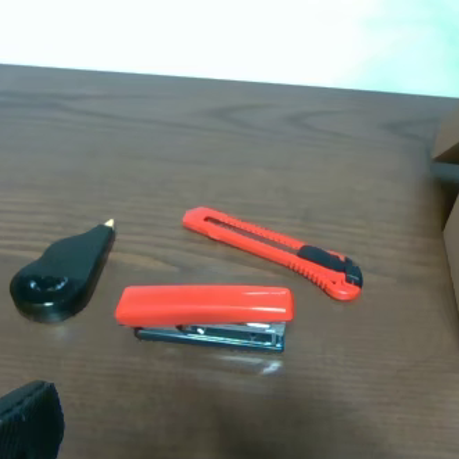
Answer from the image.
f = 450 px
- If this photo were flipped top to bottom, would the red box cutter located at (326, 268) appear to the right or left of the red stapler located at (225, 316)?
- Right.
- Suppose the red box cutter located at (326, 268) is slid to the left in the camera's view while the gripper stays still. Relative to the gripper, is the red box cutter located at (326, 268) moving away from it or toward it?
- Toward it.
